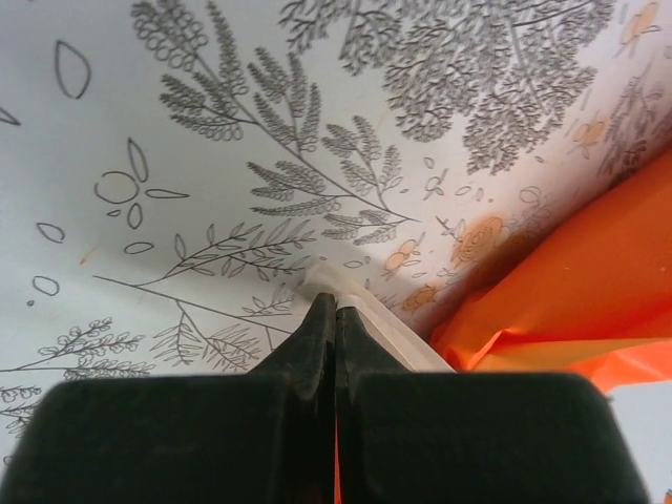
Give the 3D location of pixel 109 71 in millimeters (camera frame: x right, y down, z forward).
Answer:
(-38, -31, 70)

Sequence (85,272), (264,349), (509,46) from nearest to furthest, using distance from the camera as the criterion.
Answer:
(85,272)
(509,46)
(264,349)

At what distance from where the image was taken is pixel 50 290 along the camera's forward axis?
0.093 meters

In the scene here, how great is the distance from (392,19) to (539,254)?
6.76 inches

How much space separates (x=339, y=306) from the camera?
134 millimetres

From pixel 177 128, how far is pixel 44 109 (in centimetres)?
2.3

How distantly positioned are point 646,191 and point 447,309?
11.9cm

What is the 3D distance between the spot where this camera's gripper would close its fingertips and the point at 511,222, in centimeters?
10.5

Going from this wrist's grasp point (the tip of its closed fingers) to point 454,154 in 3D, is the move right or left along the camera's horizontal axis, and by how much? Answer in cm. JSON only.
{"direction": "right", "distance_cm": 4.0}

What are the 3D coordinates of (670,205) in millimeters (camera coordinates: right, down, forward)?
(166, -23, 200)

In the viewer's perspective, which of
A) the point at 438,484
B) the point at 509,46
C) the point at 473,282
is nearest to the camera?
the point at 438,484

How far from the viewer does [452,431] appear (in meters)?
0.030

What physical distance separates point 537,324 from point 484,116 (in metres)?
0.119

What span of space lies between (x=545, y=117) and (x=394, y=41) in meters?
0.085

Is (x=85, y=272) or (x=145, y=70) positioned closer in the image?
(x=145, y=70)

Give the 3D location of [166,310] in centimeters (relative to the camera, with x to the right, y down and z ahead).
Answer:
(-4.7, 1.6, 11.7)

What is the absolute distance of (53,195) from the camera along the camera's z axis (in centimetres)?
8.0

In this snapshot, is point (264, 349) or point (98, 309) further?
point (264, 349)

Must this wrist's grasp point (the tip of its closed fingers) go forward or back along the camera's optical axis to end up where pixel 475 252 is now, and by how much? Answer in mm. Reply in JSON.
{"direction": "forward", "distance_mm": 50}

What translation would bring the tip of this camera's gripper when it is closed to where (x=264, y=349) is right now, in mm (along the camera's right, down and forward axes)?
(-27, 18, 9)

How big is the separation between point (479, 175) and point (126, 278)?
0.125 meters

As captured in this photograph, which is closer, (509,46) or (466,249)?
(509,46)

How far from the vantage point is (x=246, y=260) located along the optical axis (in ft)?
0.395

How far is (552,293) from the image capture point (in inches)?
7.98

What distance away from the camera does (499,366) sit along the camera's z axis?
0.675 ft

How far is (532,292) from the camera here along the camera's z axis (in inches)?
8.17

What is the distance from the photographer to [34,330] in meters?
0.098
